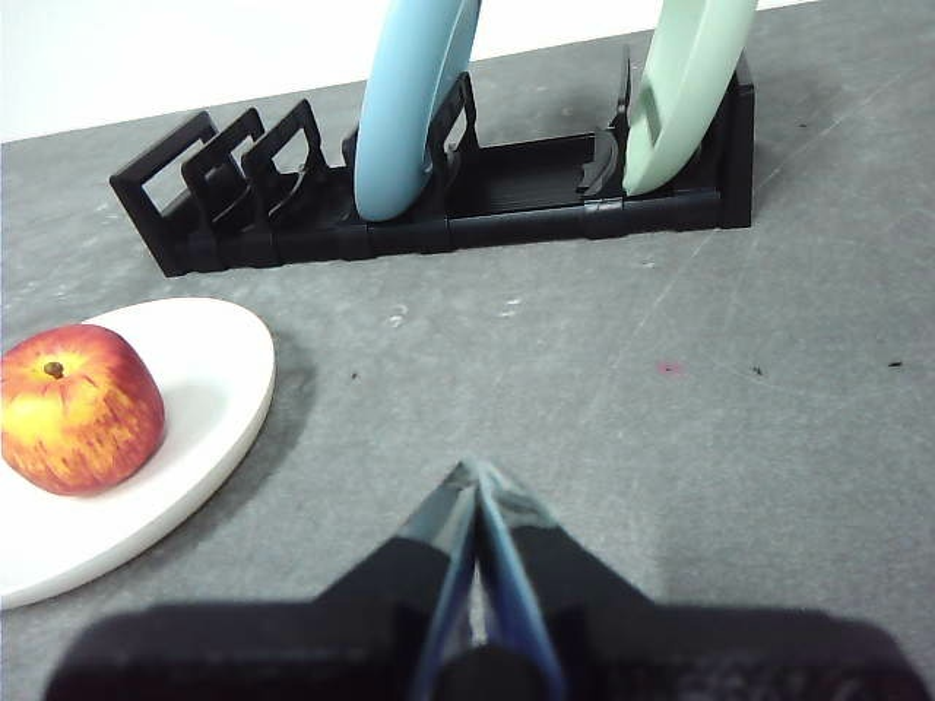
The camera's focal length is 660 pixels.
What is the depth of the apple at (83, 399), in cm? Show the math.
True span ≈ 7.7 cm
Endpoints: (83, 324), (83, 494)
Apparent span = 494 − 324 = 170 px
Depth = focal length × true span ÷ apparent span = 660 × 7.7 ÷ 170 = 29.9 cm
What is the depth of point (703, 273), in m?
0.35
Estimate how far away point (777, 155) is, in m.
0.42
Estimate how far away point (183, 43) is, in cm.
77.6
